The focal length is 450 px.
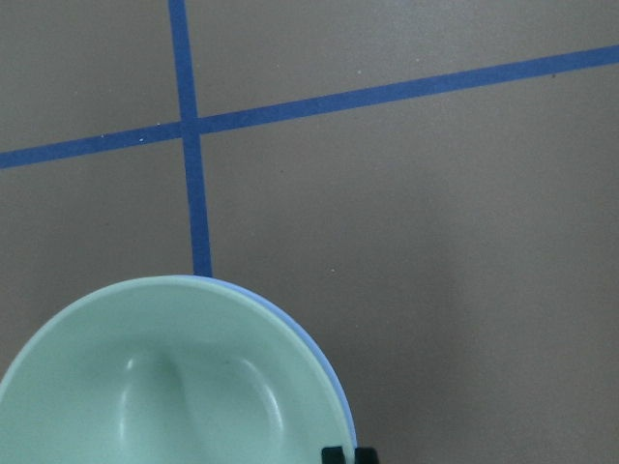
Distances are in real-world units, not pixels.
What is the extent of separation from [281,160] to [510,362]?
0.155m

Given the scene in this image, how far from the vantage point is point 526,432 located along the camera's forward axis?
212 millimetres

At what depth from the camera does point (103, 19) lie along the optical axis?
269 mm

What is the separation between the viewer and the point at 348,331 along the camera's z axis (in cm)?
22.8

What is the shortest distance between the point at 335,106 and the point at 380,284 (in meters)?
0.100

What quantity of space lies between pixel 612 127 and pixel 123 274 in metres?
0.270

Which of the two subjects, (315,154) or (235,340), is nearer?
(235,340)

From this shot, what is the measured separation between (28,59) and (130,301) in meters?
0.189

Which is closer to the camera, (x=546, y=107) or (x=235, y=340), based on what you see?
(x=235, y=340)

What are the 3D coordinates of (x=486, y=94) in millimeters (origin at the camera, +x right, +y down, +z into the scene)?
(95, -73, 239)

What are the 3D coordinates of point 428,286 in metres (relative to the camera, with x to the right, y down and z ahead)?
(0.061, 0.029, 0.227)

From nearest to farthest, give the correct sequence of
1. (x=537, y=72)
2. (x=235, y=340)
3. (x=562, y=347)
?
(x=235, y=340) → (x=562, y=347) → (x=537, y=72)

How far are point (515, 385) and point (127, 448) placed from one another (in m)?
0.183

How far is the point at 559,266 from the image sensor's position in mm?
222

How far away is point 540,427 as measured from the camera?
0.212 m

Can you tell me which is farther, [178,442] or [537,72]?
[537,72]

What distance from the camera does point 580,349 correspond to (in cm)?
21.5

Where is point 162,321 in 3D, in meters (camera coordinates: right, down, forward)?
(-0.062, 0.039, 0.190)

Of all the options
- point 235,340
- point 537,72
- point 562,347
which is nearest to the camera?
point 235,340

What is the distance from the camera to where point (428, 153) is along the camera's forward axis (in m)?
0.237

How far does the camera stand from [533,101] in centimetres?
23.6

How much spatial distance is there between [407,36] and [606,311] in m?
0.176

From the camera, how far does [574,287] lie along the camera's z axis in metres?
0.220
